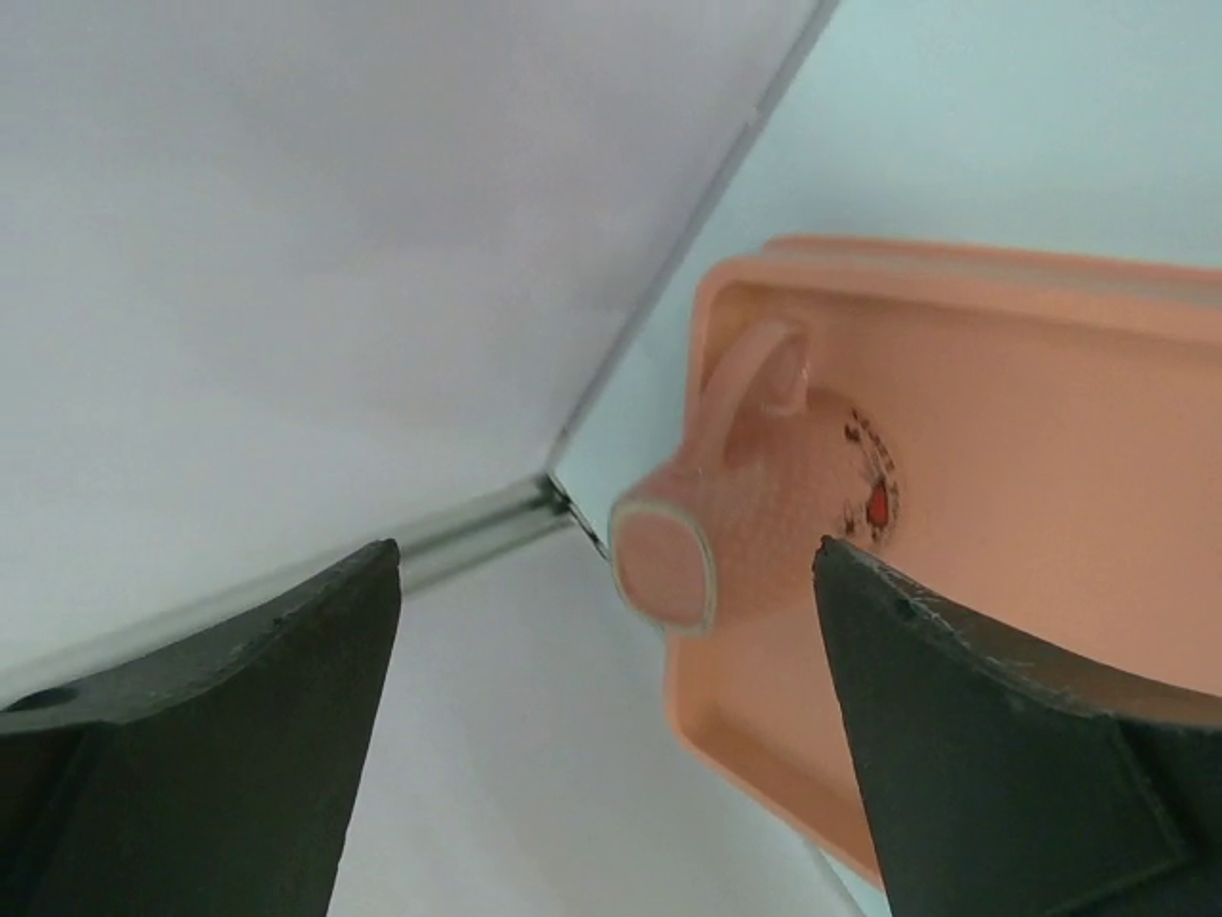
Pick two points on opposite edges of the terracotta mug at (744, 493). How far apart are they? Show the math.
Physical span ≈ 9.9 cm
Edges: (623, 595), (850, 406)
Apparent span = √((850 - 623)² + (595 - 406)²) = 295 px
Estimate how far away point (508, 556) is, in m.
0.463
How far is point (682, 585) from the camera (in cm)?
21.5
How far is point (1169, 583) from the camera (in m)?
0.203
